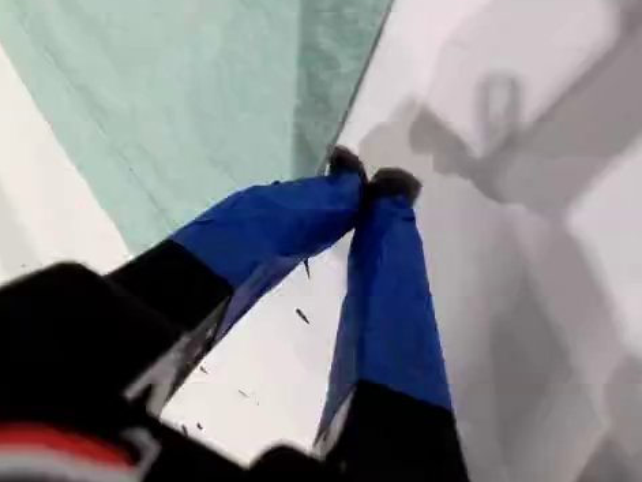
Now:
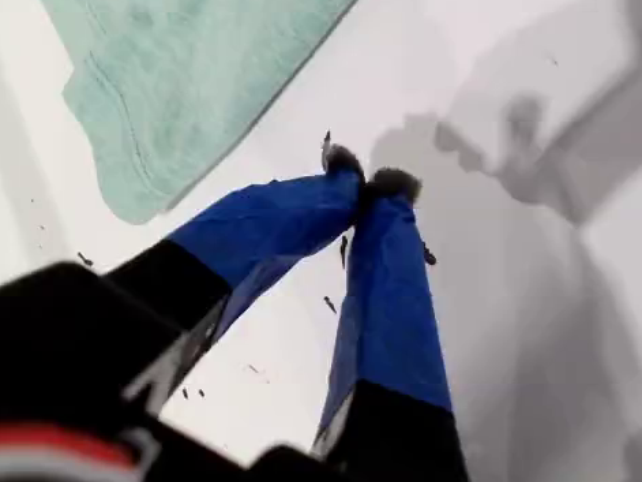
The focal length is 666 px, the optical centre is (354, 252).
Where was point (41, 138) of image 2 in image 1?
[22, 203]
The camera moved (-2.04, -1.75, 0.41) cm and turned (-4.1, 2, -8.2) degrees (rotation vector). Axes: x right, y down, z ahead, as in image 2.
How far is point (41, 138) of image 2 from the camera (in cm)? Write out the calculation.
Match in image 1: (22, 203)
Lens distortion: small
Corrected for the turn = (22, 203) rotated by (4.1, -2, 8.2) degrees = (3, 103)
Shift in x = 3 − 41 = -38 px
Pixels from centre = 3 − 354 = -351 px
Depth = (focal length × move right − pixels from centre × move ahead) ÷ shift = (666 × (-2.04) − (-351) × 0.41) ÷ (-38) = (-1358.64 − (-143.91)) ÷ (-38) = -1214.73 ÷ (-38) = 32.0 cm
